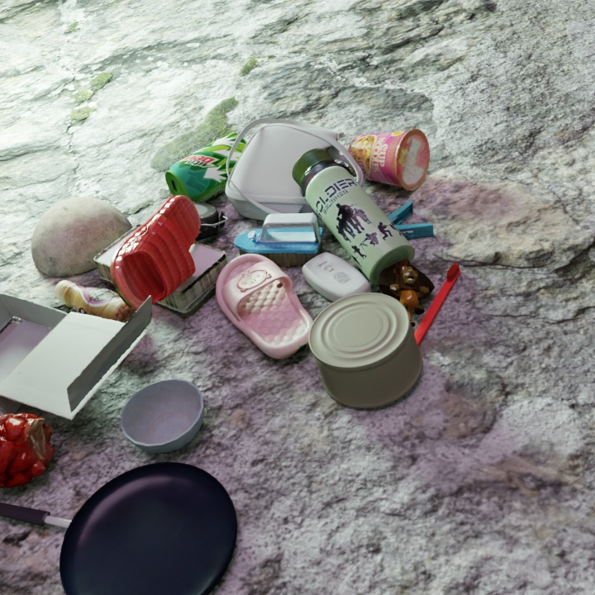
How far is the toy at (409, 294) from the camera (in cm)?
100.4
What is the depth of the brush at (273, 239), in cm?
114.4
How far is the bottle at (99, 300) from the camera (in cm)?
113.2
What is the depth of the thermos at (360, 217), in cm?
110.2
